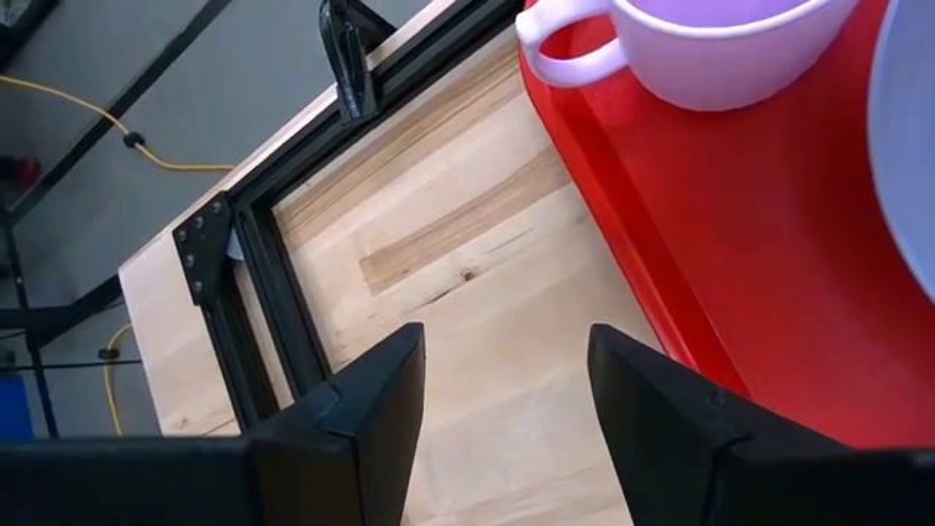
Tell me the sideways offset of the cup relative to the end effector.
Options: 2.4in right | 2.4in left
2.4in right
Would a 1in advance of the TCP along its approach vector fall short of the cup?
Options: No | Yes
Yes
